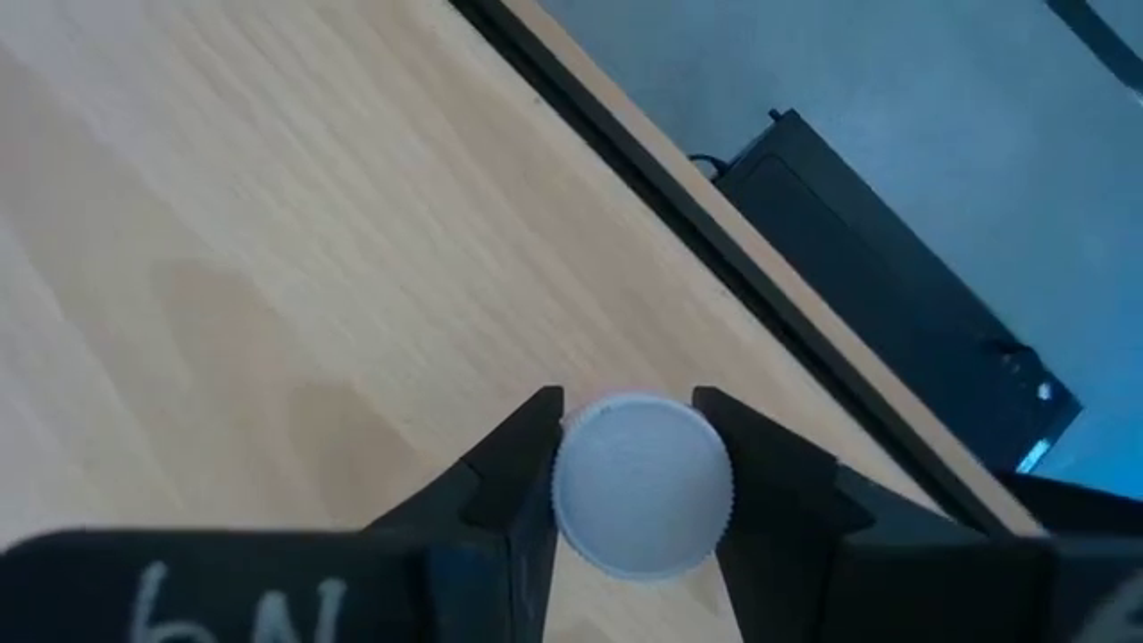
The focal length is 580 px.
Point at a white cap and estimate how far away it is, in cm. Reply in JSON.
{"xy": [645, 475], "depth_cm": 8.4}
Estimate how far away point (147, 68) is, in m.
0.152
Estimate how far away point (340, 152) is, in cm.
15.5
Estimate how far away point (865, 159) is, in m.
1.106
